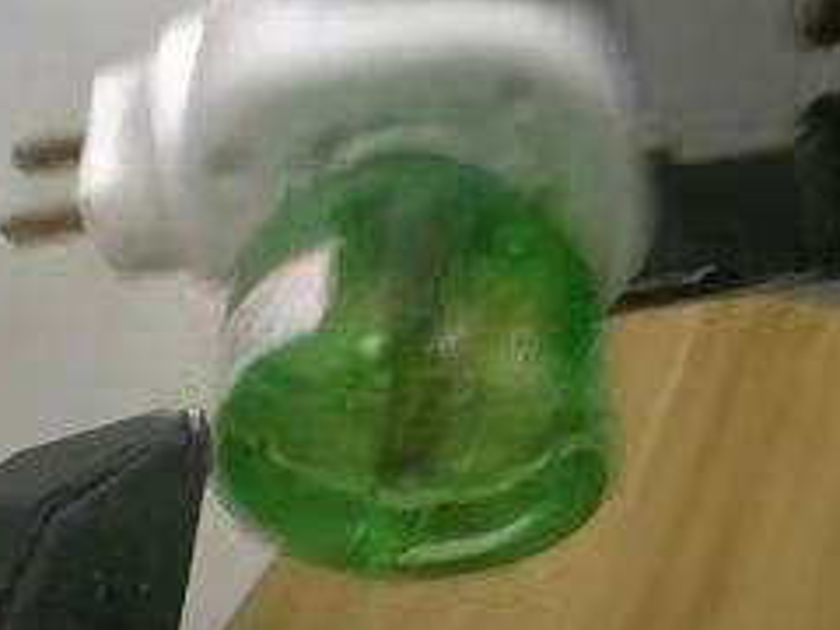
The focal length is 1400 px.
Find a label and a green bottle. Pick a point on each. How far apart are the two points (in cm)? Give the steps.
Label: at (281, 309), depth ≈ 12.1 cm
Green bottle: at (414, 372), depth ≈ 11.9 cm
Difference in the image plane ≈ 1.3 cm
Depth difference = 12.1 - 11.9 = 0.2 cm
Straight-line distance = sqrt(difference in the image plane^2 + depth difference^2) = sqrt(1.3^2 + 0.2^2) = 1.3 cm
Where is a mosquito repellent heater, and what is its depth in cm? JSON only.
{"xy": [390, 124], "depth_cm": 13.2}
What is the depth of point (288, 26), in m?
0.130
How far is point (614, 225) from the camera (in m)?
0.144
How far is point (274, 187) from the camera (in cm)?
13.6
